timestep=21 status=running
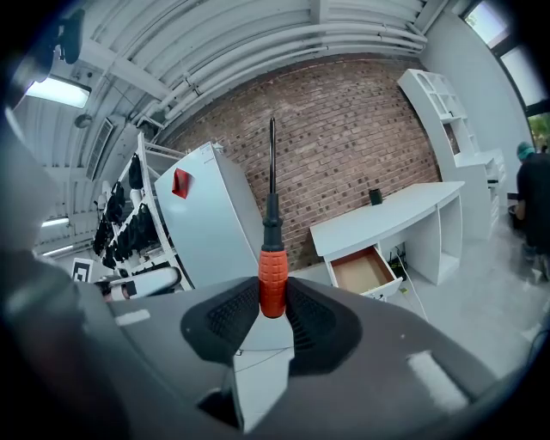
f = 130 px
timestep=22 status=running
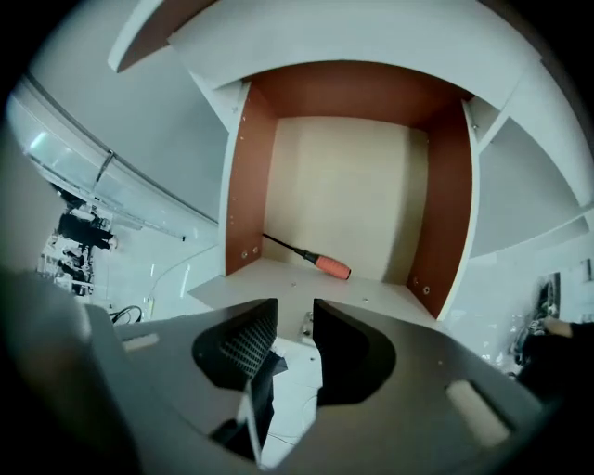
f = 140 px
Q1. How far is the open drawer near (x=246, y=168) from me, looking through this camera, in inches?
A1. It's 7 inches away.

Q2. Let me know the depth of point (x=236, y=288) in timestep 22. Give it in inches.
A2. Approximately 6 inches.

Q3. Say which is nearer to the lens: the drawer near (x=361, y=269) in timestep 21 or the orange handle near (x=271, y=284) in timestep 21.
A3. The orange handle is closer.

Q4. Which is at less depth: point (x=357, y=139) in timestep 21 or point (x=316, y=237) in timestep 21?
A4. Should be point (x=316, y=237) in timestep 21.

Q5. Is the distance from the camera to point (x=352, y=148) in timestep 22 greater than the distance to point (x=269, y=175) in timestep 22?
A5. No

